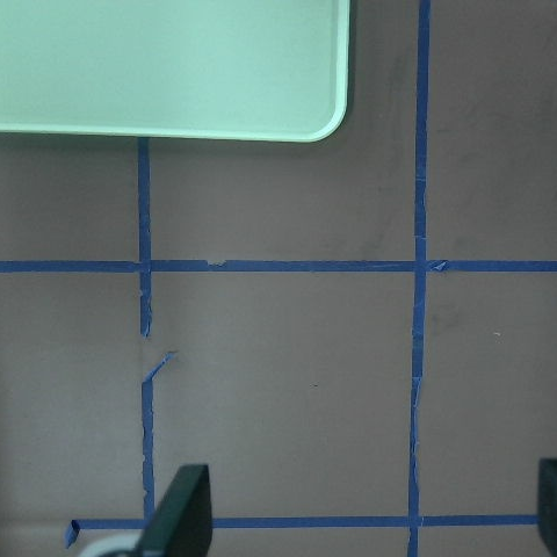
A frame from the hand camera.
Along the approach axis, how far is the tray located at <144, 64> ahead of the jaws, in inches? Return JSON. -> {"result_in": 12.6}
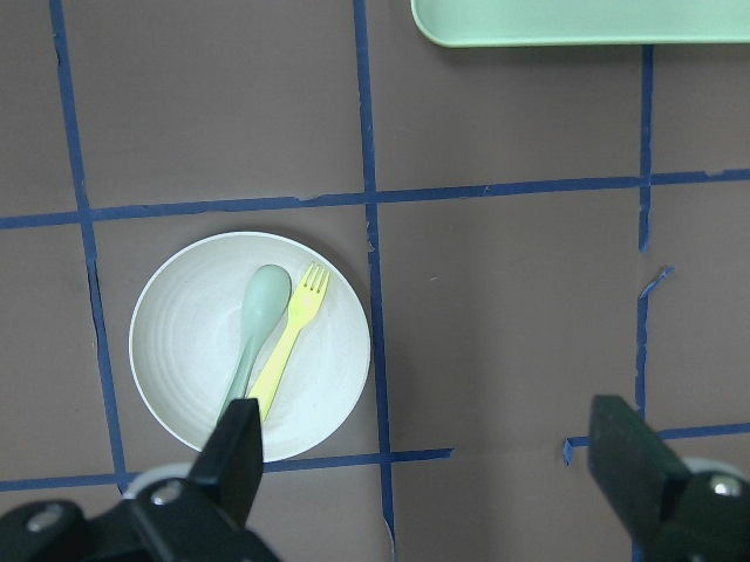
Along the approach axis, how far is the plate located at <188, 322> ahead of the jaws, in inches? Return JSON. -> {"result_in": 11.9}
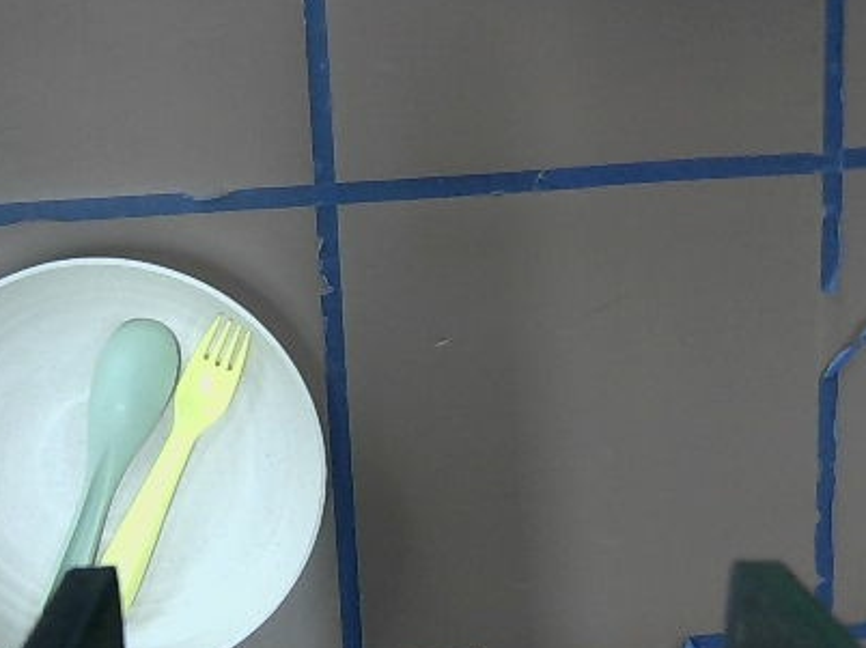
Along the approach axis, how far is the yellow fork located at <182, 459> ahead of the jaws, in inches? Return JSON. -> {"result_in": 11.6}
